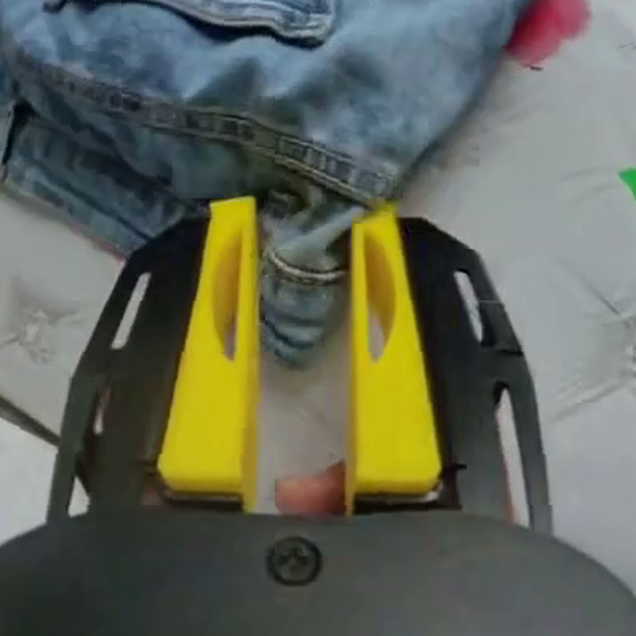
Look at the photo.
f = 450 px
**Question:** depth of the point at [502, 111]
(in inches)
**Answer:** About 7.9in.

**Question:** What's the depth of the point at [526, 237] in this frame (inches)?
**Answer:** That's 8.1in.

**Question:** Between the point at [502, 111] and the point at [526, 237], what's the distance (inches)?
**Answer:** Straight line: 2.5in.

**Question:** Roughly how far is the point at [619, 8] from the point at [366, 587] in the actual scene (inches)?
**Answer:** Approximately 10.9in.

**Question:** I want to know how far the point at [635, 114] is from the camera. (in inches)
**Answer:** I'd estimate 7.1in.

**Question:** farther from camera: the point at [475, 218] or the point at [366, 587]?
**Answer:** The point at [475, 218] is the more distant one.

